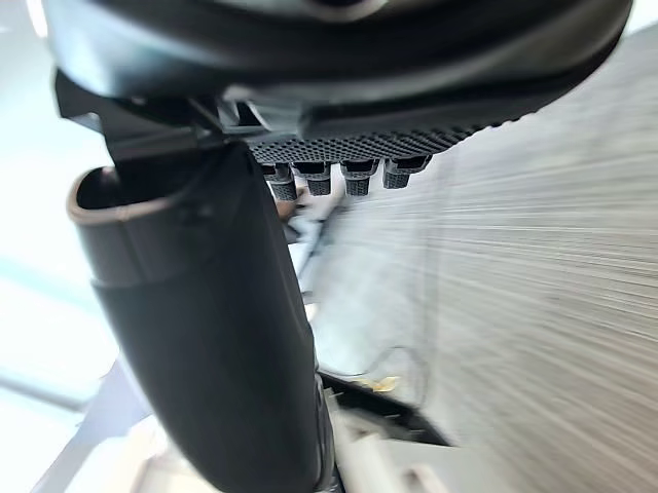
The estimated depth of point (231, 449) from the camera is 6 centimeters.
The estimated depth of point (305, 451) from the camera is 7 centimeters.
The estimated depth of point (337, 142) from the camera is 8 centimeters.
